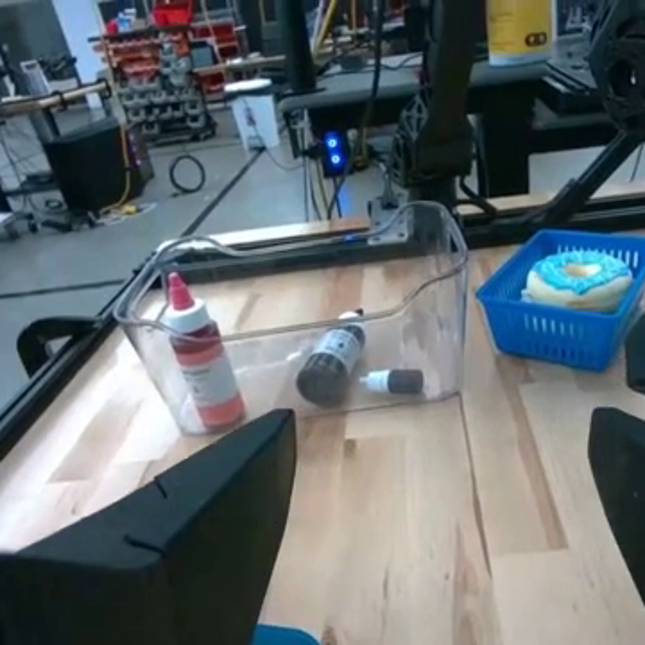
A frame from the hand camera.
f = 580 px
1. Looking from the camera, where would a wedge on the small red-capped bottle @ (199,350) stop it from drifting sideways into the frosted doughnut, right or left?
right
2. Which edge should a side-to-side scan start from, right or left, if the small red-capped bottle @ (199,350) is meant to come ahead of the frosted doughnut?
left
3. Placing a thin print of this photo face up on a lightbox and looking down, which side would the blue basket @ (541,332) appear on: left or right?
right
